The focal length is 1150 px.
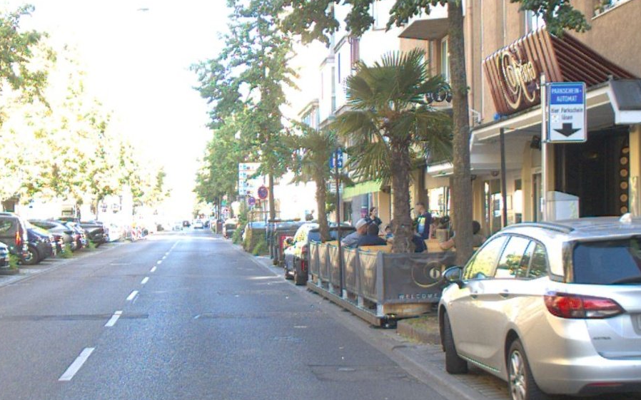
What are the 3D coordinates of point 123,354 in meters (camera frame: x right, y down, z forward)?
(-2.23, 1.67, 12.87)

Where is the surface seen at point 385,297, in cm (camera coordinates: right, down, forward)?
(92, 134, 1674)

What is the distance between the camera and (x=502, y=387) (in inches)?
411

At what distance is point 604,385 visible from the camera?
27.8ft

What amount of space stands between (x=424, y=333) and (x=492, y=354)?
13.6ft

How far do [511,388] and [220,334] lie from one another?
5794mm

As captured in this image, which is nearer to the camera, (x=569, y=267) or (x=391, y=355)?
(x=569, y=267)

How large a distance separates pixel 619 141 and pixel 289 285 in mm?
8096

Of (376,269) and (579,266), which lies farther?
(376,269)

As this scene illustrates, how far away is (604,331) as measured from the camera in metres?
8.44

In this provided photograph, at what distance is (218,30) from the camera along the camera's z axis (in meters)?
51.0

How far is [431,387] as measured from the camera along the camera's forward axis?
10638 millimetres

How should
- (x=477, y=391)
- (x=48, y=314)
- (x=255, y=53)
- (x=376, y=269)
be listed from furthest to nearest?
1. (x=255, y=53)
2. (x=48, y=314)
3. (x=376, y=269)
4. (x=477, y=391)

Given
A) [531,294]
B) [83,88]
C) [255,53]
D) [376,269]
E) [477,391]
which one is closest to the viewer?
[531,294]

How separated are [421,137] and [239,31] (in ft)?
117

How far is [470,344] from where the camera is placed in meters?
11.1

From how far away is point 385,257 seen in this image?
16713mm

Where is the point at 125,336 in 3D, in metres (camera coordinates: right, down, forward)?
(-2.56, 1.71, 14.98)

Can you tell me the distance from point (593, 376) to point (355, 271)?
10944mm

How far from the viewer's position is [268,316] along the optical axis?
1835cm

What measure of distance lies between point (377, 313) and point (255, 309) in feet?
11.2

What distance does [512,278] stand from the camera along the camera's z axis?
9772 millimetres
